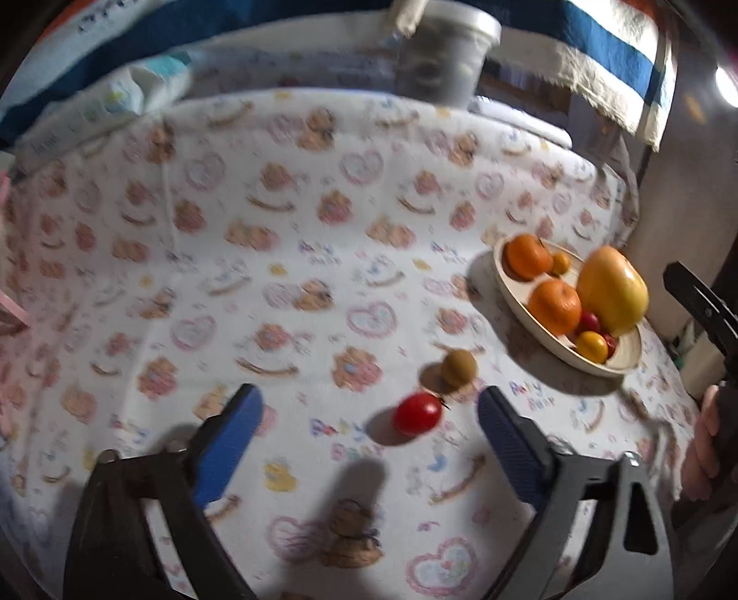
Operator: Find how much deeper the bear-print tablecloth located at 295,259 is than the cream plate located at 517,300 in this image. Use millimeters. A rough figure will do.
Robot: 50 millimetres
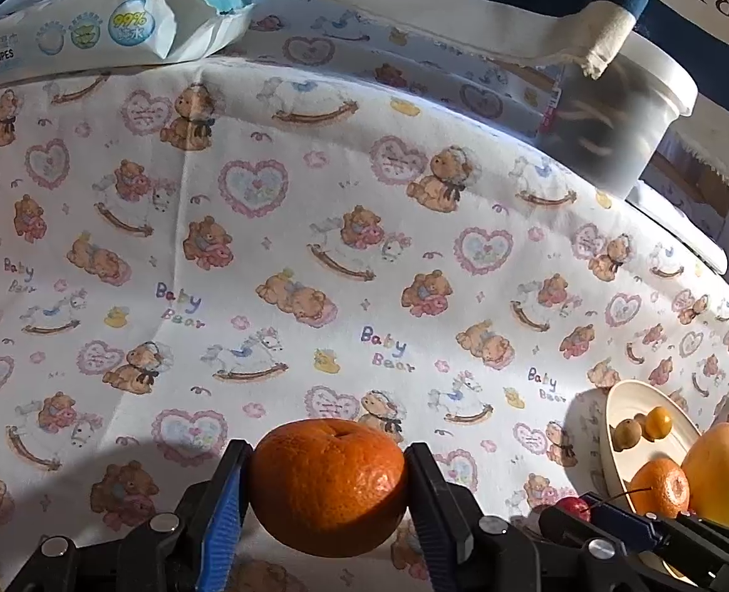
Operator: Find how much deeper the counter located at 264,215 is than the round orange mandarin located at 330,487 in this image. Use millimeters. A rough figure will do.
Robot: 109 millimetres
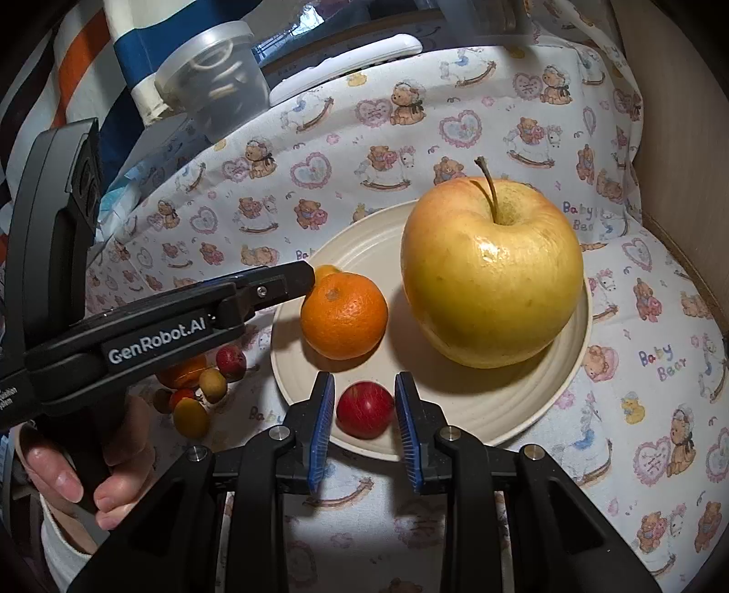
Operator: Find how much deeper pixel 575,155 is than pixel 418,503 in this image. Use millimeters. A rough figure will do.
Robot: 51 millimetres
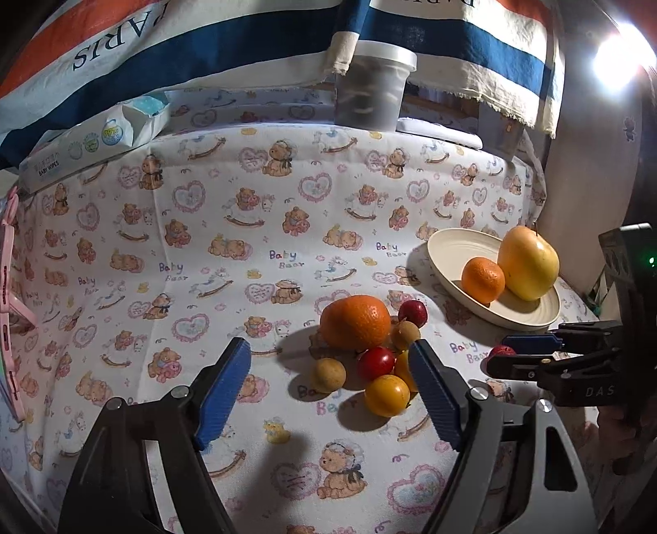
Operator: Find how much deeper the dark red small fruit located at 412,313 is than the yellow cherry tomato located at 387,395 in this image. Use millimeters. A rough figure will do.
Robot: 64 millimetres
